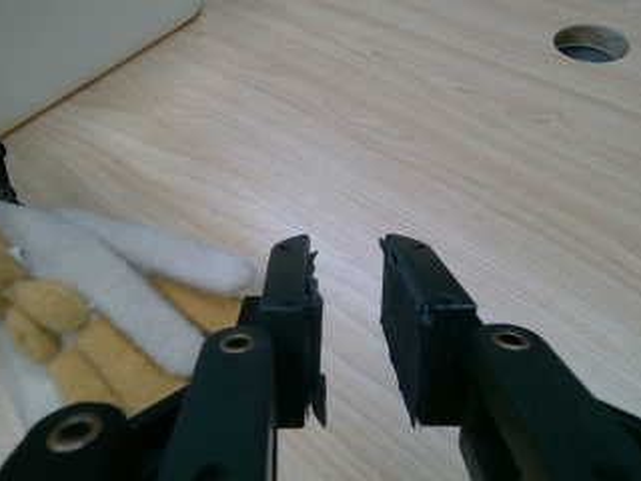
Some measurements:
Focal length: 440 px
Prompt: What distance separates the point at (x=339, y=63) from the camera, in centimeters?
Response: 33.4 centimeters

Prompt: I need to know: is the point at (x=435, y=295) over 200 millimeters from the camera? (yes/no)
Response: no

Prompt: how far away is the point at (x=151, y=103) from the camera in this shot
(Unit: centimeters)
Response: 32.2 centimeters

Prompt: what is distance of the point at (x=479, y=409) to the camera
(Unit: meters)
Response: 0.073 meters

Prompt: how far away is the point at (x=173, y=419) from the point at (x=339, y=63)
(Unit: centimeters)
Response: 31.6 centimeters

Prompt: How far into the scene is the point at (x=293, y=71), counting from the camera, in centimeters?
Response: 33.2 centimeters

